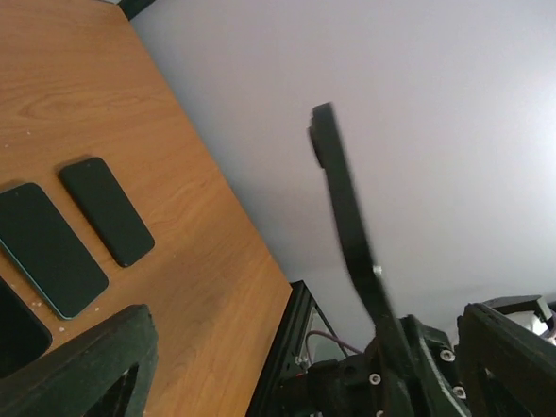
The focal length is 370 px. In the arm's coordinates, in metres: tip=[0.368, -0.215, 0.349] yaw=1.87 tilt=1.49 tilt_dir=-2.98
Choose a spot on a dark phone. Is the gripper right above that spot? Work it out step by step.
Dark phone: pixel (25, 339)
Spot straight below the gripper: left of the picture
Gap right in the picture ≈ 0.046 m
Gap up in the picture ≈ 0.142 m
Picture right, in the arm's axes = (cos(yaw), sin(yaw)) = (cos(1.87), sin(1.87)) = (-0.295, 0.956)
Picture up, in the arm's axes = (-sin(yaw), cos(yaw)) = (-0.956, -0.295)
Move = gap right × picture right + gap up × picture up = 0.046 × (-0.295, 0.956) + 0.142 × (-0.956, -0.295) = (-0.149, 0.002) m
Goal = tip + move = (0.368, -0.215) + (-0.149, 0.002) = (0.219, -0.213) m
Length of the move = √((-0.149)² + 0.002²) = 0.149 m
Lined up (within 0.02 m)? 0.149 ≥ 0.02, so no
